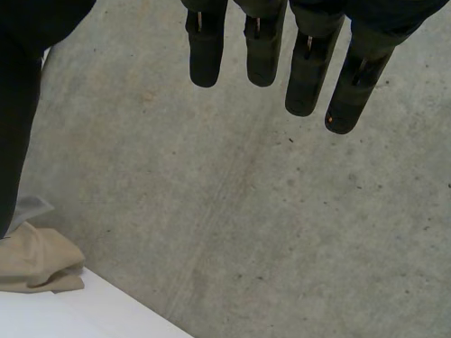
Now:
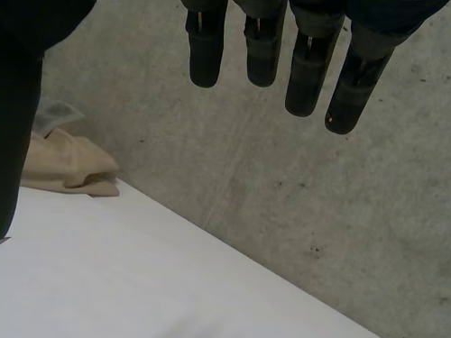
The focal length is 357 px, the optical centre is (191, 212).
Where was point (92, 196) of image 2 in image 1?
[56, 292]
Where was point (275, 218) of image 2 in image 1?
[236, 310]
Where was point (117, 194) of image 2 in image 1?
[82, 286]
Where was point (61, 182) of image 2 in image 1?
[25, 283]
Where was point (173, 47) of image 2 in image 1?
[140, 146]
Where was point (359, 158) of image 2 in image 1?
[310, 254]
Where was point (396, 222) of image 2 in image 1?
[347, 315]
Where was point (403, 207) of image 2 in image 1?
[352, 301]
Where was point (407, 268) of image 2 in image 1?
out of view
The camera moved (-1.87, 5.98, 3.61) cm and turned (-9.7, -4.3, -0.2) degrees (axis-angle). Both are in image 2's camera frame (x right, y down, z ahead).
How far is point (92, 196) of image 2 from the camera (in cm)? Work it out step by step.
Match in image 1: (56, 292)
Lens distortion: small
Without the rotation = (56, 292) rotated by (9.7, 4.3, 0.2) degrees = (88, 229)
Shift in y = 229 − 196 = 33 px
Pixels from centre = 229 − 212 = 17 px
Depth = (focal length × move down − pixels from centre × move ahead) ÷ shift = (357 × 5.98 − 17 × 3.61) ÷ 33 = (2134.86 − 61.37) ÷ 33 = 2073.49 ÷ 33 = 62.8 cm
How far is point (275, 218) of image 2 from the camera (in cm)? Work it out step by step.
Match in image 1: (236, 310)
Lens distortion: small
Without the rotation = (236, 310) rotated by (9.7, 4.3, 0.2) degrees = (262, 248)
Shift in y = 248 − 218 = 30 px
Pixels from centre = 248 − 212 = 36 px
Depth = (focal length × move down − pixels from centre × move ahead) ÷ shift = (357 × 5.98 − 36 × 3.61) ÷ 30 = (2134.86 − 129.96) ÷ 30 = 2004.9 ÷ 30 = 66.8 cm
